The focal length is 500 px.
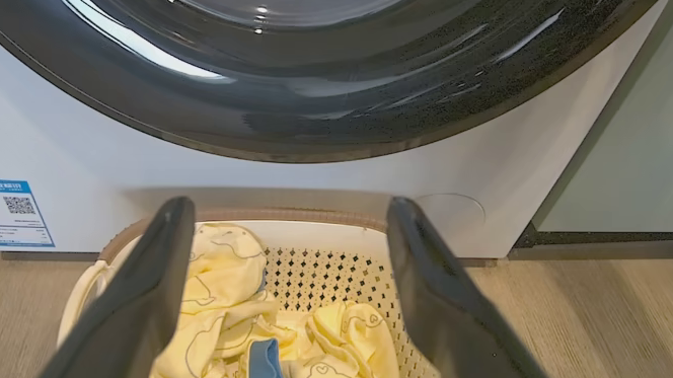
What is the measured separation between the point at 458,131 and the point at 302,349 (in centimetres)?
25.0

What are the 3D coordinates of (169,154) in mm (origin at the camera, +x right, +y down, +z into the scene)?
(-149, -30, 435)

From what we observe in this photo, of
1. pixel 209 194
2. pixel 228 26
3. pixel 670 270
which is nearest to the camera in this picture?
pixel 228 26

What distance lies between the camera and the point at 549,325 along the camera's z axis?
593 millimetres

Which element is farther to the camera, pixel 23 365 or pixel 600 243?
pixel 600 243

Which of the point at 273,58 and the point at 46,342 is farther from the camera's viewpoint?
the point at 46,342

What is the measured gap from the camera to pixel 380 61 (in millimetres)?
338

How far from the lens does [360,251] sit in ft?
1.594

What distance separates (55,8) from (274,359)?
0.326m

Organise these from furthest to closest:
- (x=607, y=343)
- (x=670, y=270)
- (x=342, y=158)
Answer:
1. (x=670, y=270)
2. (x=607, y=343)
3. (x=342, y=158)

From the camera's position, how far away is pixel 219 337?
422 mm

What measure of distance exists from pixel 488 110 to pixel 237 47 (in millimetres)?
179

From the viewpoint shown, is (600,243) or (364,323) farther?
(600,243)

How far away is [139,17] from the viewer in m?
0.310

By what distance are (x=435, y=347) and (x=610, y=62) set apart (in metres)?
0.405

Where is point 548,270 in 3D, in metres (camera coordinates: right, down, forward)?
(0.264, 0.100, 0.650)

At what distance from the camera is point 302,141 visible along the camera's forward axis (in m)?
0.371

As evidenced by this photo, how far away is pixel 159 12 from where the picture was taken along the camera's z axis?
12.35 inches

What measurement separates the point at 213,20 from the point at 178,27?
0.024 metres

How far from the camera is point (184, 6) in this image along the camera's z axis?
0.318m

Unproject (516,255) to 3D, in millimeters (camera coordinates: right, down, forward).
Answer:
(227, 84, 658)

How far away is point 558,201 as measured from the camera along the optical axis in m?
0.536

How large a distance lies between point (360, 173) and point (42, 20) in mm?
294
